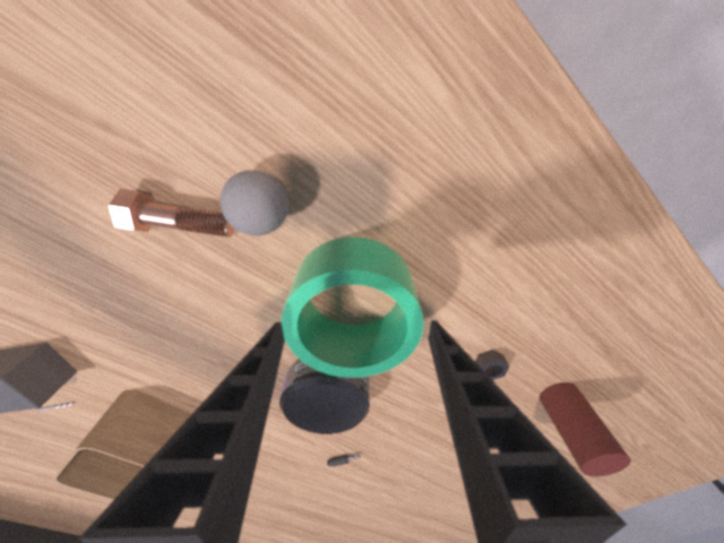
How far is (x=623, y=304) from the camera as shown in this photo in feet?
0.808

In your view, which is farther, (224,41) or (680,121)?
(680,121)

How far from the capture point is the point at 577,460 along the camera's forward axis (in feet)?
0.841

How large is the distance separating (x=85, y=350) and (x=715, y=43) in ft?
4.970

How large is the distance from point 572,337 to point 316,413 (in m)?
0.249

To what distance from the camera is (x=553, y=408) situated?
0.289 m

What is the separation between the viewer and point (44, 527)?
0.501 m

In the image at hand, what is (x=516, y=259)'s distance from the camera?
0.223 meters

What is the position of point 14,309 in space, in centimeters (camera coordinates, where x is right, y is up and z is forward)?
(-30.1, -3.3, 24.8)

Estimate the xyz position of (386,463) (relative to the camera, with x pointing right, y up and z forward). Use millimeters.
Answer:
(33, -258, 386)

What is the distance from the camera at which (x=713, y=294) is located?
0.241m

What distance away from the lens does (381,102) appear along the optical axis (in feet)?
0.551

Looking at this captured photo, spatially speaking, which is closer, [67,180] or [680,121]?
[67,180]

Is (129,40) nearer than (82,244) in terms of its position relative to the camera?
Yes

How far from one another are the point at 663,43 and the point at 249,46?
1.207m

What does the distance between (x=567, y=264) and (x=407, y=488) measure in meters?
0.393

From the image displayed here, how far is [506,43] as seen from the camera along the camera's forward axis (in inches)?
6.06

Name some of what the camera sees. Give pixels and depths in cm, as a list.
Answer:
- can (324, 399): 25.8 cm
- bin (123, 439): 27.3 cm
- nut (493, 359): 26.5 cm
- plug (341, 459): 36.7 cm
- cylinder (583, 431): 25.9 cm
- bolt (146, 213): 18.3 cm
